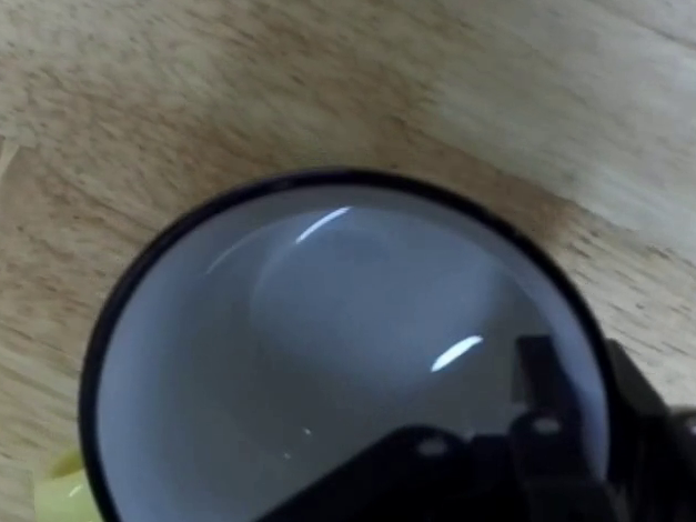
The spot located at (70, 508) or the spot at (104, 469): which one is nearer the camera?
=> spot at (104, 469)
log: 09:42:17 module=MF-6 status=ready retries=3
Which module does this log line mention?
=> MF-6
Given the spot at (481, 11) and the spot at (93, 438), return the one closer to the camera.
=> spot at (93, 438)
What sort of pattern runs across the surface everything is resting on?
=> Wood grain with small dark flecks
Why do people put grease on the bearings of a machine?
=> Grease reduces friction and wear so the parts turn smoothly.
Determine whether the spot at (319, 99) is positioned at a distance of less than 39cm from the camera. (yes/no)
=> Yes.
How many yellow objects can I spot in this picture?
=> There is one yellow object, partly in view.
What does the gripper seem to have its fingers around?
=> The rim of a round white container
